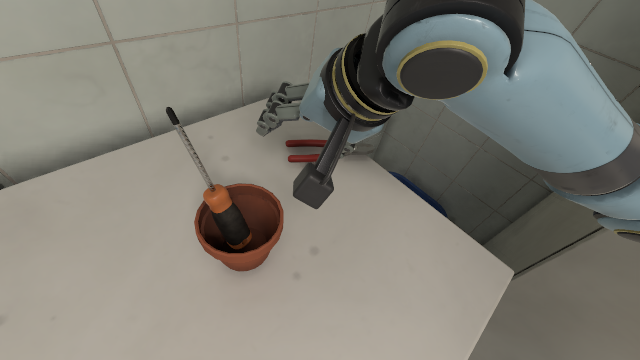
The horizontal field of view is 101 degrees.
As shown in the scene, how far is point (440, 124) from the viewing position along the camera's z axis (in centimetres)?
111.0

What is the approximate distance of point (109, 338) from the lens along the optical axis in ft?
0.93

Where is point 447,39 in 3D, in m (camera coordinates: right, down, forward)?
(0.056, -0.062, 0.117)

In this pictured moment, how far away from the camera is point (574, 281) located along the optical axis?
52.7 cm

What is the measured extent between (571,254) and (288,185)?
1.820 ft

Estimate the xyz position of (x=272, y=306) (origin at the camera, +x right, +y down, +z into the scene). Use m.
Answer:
(-0.058, 0.155, 0.326)

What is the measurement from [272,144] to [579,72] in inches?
17.05

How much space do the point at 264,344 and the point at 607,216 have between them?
39.1cm

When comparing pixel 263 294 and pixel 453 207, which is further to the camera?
pixel 453 207

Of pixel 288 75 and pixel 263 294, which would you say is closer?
pixel 263 294

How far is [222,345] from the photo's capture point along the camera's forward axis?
29.3 cm

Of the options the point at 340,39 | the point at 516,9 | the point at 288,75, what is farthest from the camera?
the point at 340,39

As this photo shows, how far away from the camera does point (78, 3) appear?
33.3 cm

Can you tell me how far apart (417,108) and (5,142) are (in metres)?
1.19

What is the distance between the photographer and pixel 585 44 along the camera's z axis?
71.2cm

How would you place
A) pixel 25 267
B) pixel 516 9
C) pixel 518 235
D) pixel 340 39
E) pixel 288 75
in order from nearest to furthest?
1. pixel 516 9
2. pixel 25 267
3. pixel 288 75
4. pixel 340 39
5. pixel 518 235

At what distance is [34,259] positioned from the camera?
320 mm

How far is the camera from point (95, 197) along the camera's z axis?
38.5 cm

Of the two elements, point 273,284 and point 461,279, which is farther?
point 461,279

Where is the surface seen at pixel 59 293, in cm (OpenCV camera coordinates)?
(-29.6, 12.9, 30.2)

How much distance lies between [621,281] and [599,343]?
0.18m

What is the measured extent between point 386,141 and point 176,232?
116.3 centimetres

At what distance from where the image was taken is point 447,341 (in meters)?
0.33
